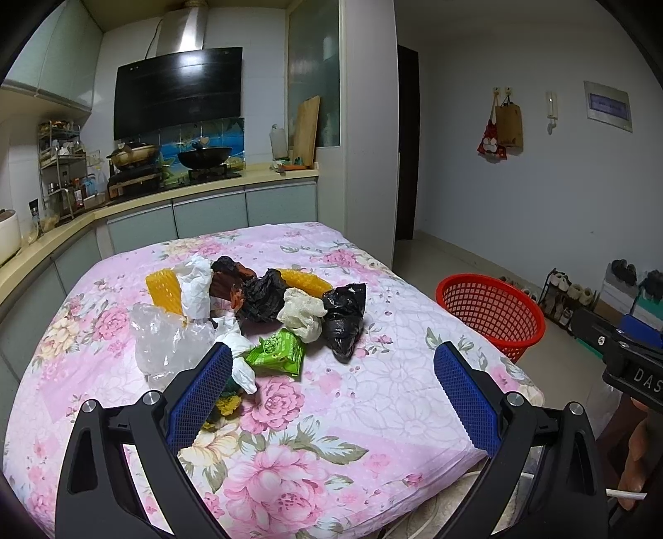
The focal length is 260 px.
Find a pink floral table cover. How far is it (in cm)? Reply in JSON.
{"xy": [373, 397], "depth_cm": 20.2}
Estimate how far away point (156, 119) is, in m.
1.047
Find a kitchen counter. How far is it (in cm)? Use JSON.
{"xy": [166, 198], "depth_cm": 95.8}
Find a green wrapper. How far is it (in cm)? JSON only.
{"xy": [277, 355], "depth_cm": 22.3}
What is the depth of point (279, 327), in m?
0.298
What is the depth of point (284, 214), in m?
1.274
